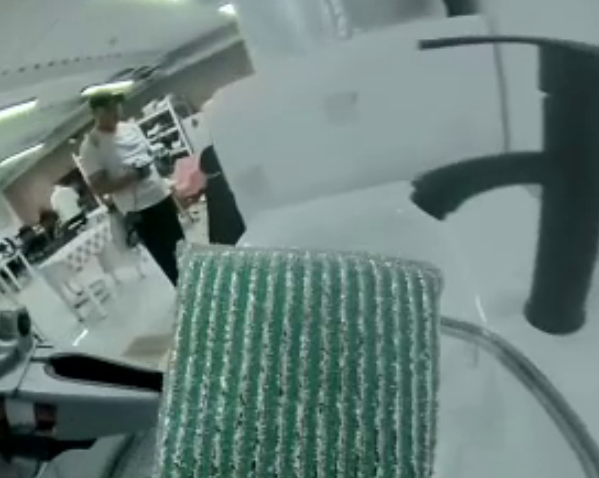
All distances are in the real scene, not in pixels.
line length the point at 529,106 to the point at 375,265 ... 474 mm
farthest of the point at 463,256 and the point at 150,395 ... the point at 463,256
the point at 84,428 z distance from camera ... 158 mm
depth at the point at 529,106 ... 414 mm
which farther the point at 113,329 or the point at 375,265 ... the point at 113,329
